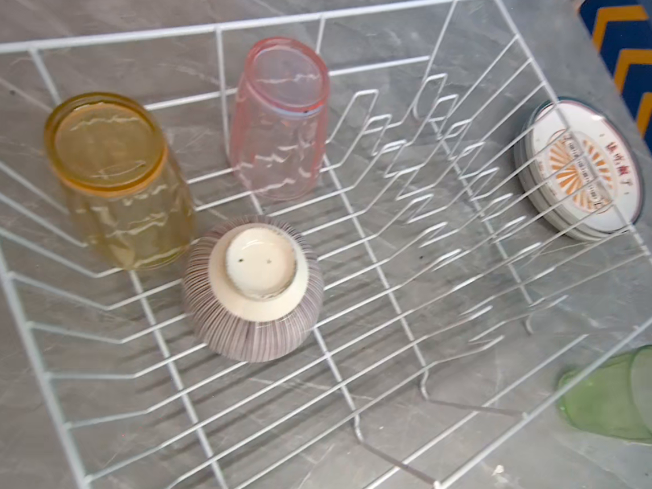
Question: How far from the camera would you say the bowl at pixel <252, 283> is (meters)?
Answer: Roughly 0.263 meters.

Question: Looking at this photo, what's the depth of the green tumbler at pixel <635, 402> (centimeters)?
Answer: Roughly 33.0 centimeters.

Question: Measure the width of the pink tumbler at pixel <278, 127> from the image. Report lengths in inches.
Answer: Roughly 2.7 inches.

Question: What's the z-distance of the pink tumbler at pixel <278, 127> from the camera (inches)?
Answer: Roughly 10.9 inches.

